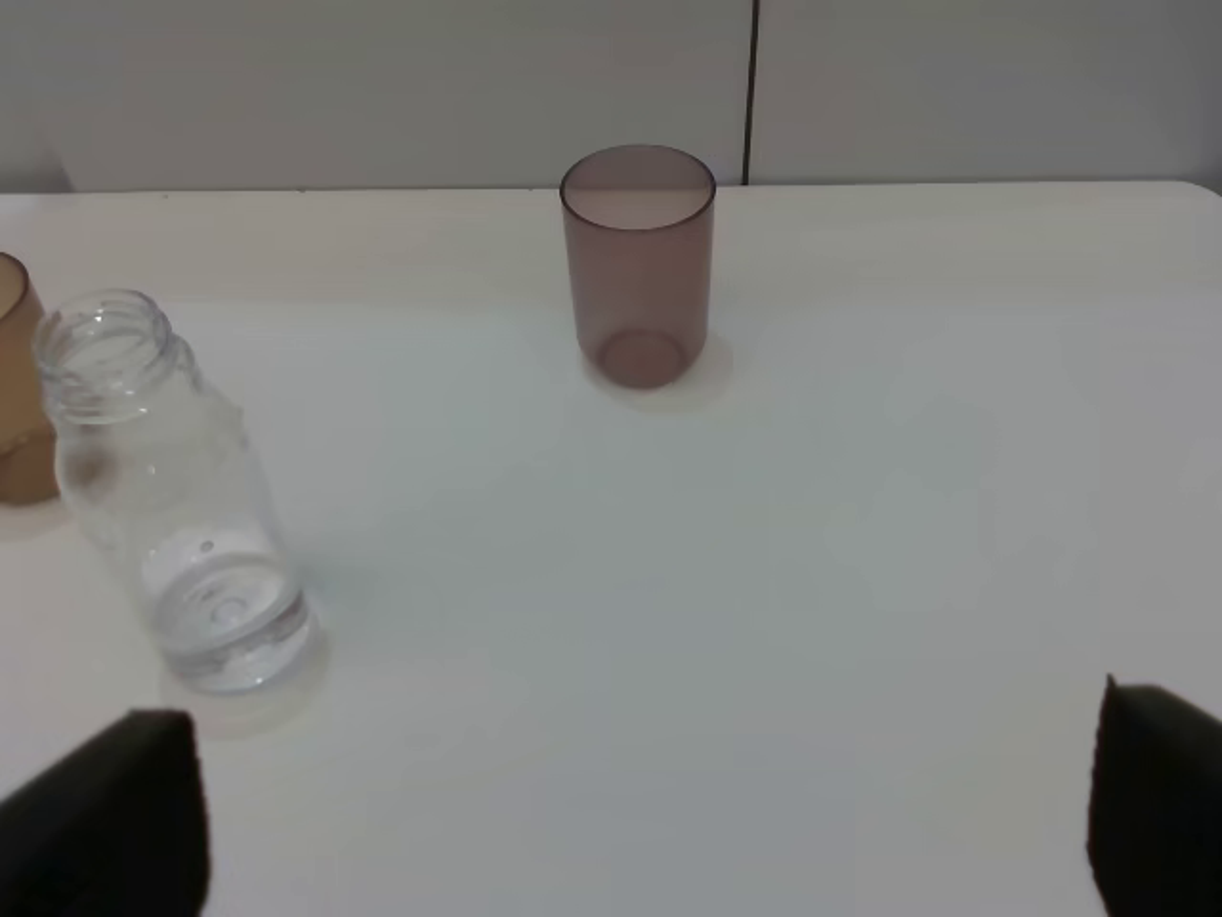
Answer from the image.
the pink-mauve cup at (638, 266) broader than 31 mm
yes
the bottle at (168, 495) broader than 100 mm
no
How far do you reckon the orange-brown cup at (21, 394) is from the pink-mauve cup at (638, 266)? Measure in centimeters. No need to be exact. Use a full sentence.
The straight-line distance between the orange-brown cup at (21, 394) and the pink-mauve cup at (638, 266) is 26 cm.
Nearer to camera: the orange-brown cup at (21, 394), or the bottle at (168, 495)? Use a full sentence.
From the camera's viewpoint, the closer of the orange-brown cup at (21, 394) and the bottle at (168, 495) is the bottle.
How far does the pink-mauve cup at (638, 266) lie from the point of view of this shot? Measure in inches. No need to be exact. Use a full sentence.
The camera sees the pink-mauve cup at (638, 266) at a depth of 20 in.
